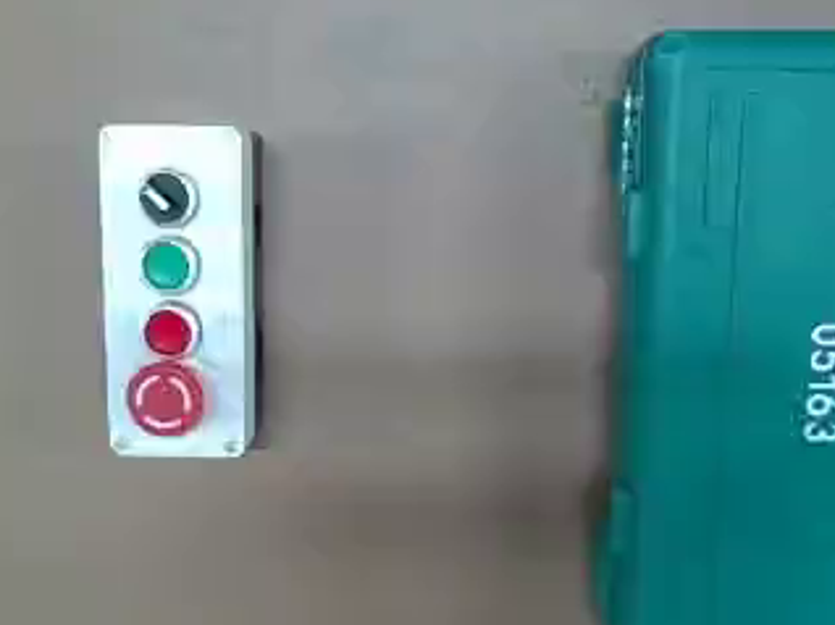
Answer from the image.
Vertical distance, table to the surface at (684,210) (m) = 0.072
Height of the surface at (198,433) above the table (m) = 0.070
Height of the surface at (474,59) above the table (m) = 0.000
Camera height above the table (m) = 0.575
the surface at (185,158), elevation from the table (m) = 0.067
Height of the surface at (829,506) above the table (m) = 0.075
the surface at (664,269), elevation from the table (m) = 0.073
